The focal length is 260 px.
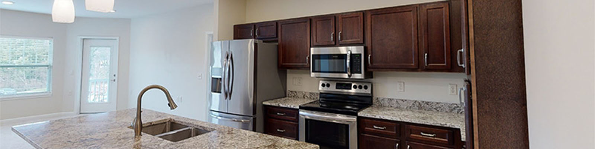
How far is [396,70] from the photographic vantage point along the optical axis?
2.54 metres

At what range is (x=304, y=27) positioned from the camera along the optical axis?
3074 mm

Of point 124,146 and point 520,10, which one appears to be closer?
point 520,10

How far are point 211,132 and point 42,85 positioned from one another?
6.10 m

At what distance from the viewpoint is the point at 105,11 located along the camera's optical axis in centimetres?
174

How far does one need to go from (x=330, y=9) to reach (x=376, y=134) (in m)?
1.66

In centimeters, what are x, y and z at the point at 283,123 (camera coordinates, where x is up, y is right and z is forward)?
(-56, -16, 297)

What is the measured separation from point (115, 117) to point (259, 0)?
8.15ft

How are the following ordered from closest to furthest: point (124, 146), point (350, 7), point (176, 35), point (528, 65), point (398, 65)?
point (528, 65) < point (124, 146) < point (398, 65) < point (350, 7) < point (176, 35)

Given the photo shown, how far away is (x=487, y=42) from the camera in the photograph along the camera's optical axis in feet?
3.30

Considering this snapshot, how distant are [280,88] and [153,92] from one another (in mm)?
3107

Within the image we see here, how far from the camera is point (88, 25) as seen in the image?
5.62 m

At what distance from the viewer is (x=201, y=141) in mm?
1404

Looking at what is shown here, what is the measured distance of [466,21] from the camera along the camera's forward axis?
1.24 meters

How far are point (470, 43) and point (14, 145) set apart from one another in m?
5.39

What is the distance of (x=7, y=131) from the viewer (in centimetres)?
425

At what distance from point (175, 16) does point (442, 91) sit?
455 centimetres

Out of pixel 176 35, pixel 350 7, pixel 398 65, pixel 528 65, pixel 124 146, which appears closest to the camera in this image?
pixel 528 65

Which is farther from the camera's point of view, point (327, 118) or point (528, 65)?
point (327, 118)

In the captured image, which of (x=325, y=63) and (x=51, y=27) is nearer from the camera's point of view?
(x=325, y=63)

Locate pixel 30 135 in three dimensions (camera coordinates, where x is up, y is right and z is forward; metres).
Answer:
(-0.36, -1.59, 1.54)

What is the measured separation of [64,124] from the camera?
178 cm

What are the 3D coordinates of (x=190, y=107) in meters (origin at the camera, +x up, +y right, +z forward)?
(-0.59, -1.88, 4.55)
